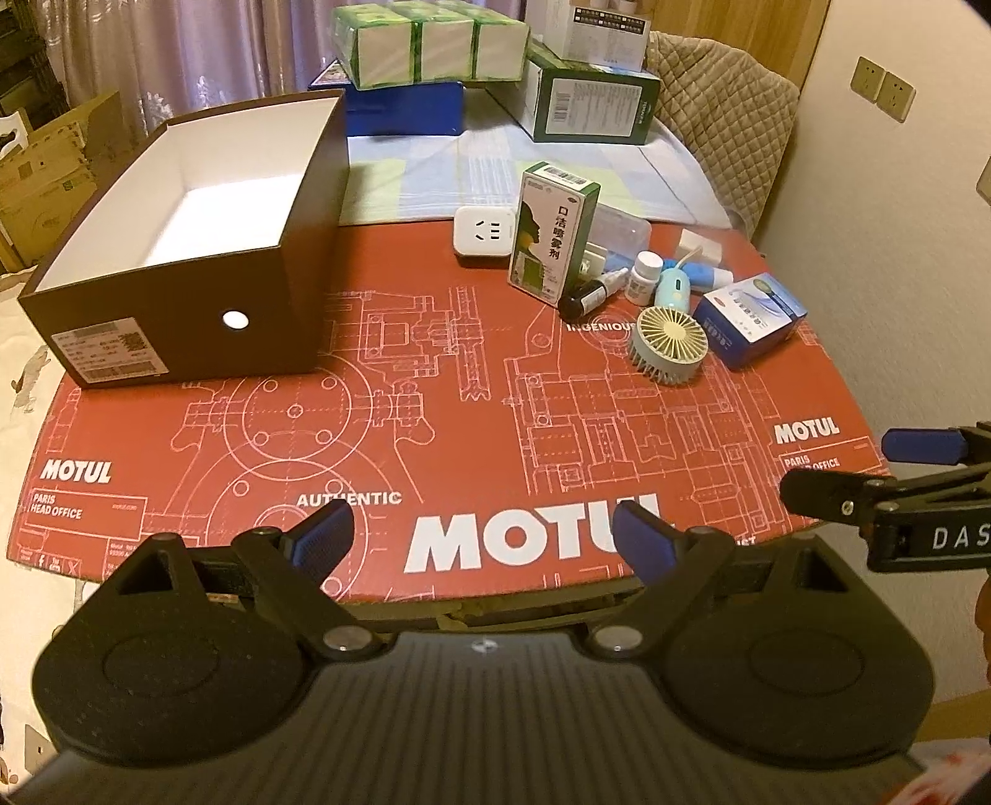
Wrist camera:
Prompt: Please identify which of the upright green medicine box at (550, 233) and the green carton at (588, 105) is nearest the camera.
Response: The upright green medicine box

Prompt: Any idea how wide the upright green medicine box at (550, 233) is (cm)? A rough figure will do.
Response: 6cm

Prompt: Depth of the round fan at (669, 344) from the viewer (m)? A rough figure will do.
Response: 0.34m

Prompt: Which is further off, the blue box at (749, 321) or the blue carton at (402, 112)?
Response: The blue carton

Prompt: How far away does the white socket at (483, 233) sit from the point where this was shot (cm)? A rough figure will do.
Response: 41cm

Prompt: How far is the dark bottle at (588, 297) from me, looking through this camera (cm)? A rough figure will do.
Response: 38cm

